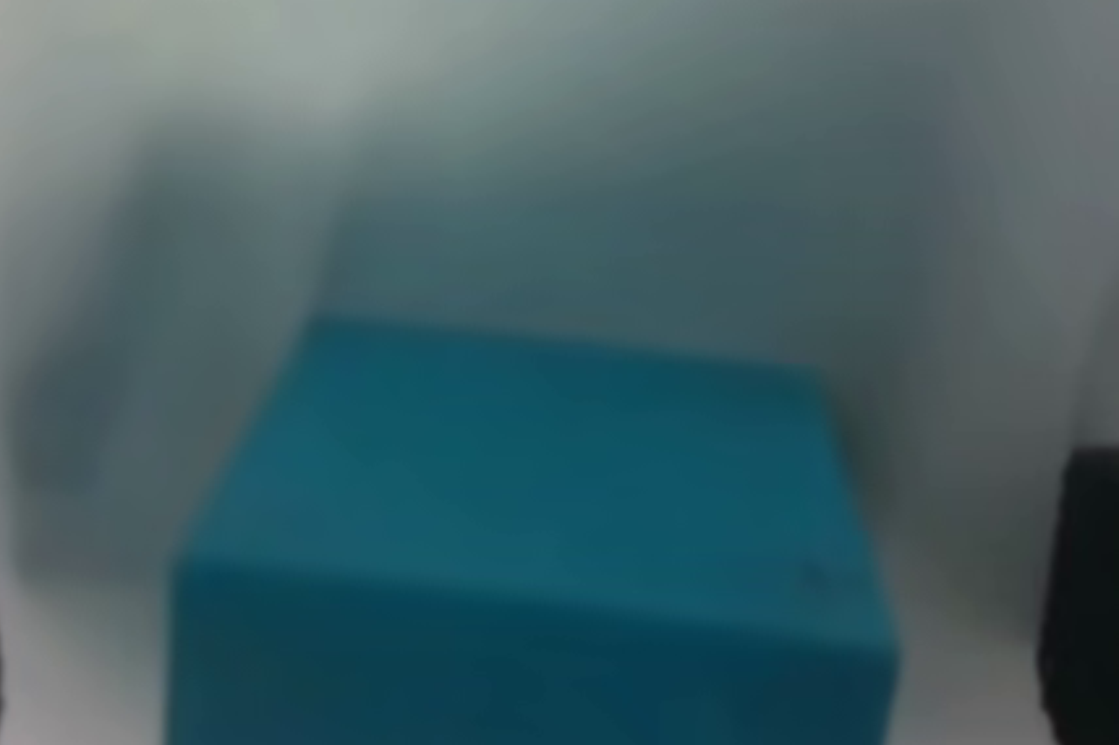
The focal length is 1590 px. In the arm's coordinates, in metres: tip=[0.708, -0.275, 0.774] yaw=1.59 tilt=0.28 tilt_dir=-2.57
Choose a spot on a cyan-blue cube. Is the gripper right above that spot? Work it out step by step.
Cyan-blue cube: pixel (537, 558)
Going straight down, the gripper lands at: (482, 552)
Offset right in the picture ≈ 0.005 m
Offset up in the picture ≈ 0.012 m
Picture right, in the arm's axes = (cos(yaw), sin(yaw)) = (cos(1.59), sin(1.59)) = (-0.019, 1.000)
Picture up, in the arm's axes = (-sin(yaw), cos(yaw)) = (-1.000, -0.019)
Move = offset right · picture right + offset up · picture up = 0.005 · (-0.019, 1.000) + 0.012 · (-1.000, -0.019) = (-0.012, 0.005) m
Goal = tip + move = (0.708, -0.275) + (-0.012, 0.005) = (0.696, -0.270) m
Length of the move = √((-0.012)² + 0.005²) = 0.013 m
Lined up (within 0.02 m)? 0.013 < 0.02, so yes
